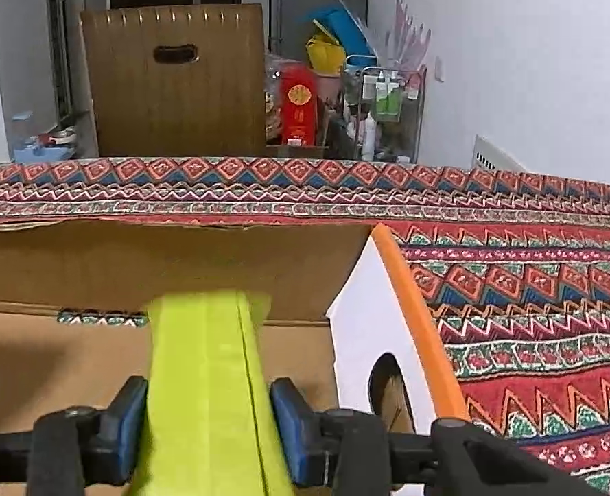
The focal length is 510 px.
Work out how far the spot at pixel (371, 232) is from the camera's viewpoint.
27.9 cm

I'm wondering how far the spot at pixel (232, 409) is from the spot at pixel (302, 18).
289.1 cm

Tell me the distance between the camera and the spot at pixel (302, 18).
268.5 cm

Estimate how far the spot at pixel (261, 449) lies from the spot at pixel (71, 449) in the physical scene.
4.5 cm

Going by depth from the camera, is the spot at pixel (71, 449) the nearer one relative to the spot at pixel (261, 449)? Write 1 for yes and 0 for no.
1

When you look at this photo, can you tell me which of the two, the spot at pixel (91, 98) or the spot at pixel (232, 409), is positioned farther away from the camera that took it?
the spot at pixel (91, 98)

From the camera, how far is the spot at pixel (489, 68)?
133.4 cm

